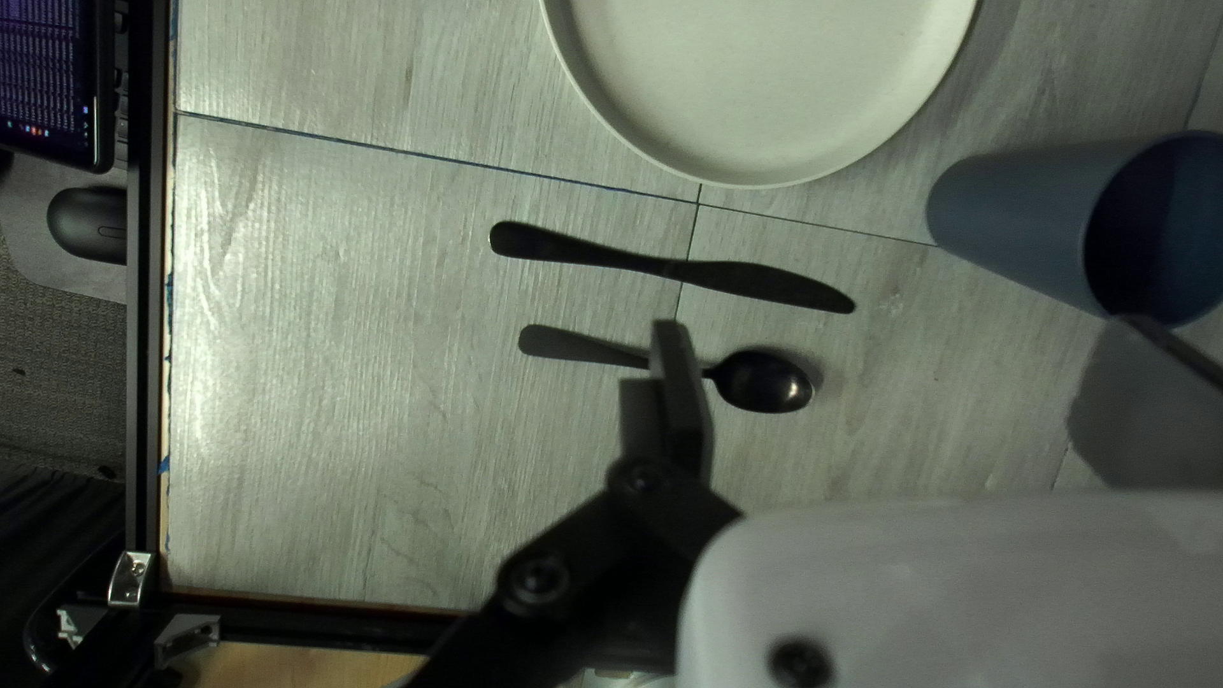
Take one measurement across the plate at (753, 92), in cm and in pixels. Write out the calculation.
True size: about 20.4 cm
Edges: (580, 93), (929, 93)
Size in the image = 929 - 580 = 349 px
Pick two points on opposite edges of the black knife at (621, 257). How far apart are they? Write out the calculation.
True size: about 23.4 cm
Edges: (490, 235), (848, 297)
Size in the image = sqrt((848 - 490)^2 + (297 - 235)^2) = 363 px
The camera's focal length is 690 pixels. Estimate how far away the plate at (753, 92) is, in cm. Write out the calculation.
Distance = focal length * true size / size in the image = 690 * 20.4 / 349 = 40.3 cm
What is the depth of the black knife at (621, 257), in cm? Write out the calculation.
Distance = focal length * true size / size in the image = 690 * 23.4 / 363 = 44.5 cm
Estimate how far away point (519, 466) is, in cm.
45.9
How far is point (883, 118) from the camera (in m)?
0.410
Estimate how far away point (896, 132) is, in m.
0.427
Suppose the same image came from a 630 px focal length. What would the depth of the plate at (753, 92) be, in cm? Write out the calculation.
Distance = focal length * true size / size in the image = 630 * 20.4 / 349 = 36.8 cm
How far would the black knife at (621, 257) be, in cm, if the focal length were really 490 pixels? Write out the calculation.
Distance = focal length * true size / size in the image = 490 * 23.4 / 363 = 31.6 cm
